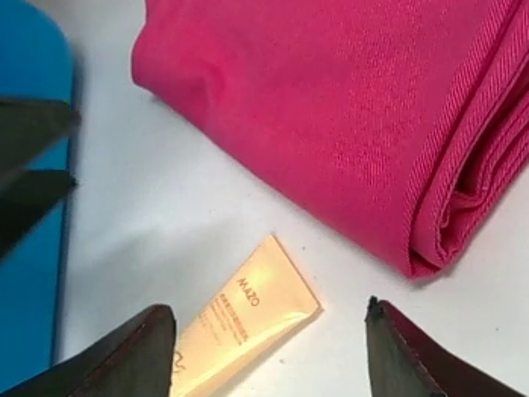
If the camera had to dodge the pink garment at [381, 35], which way should it dodge, right or left?
left

If the robot turns its camera a little to the left, does the pink garment at [381, 35] move toward the middle of the view?
no

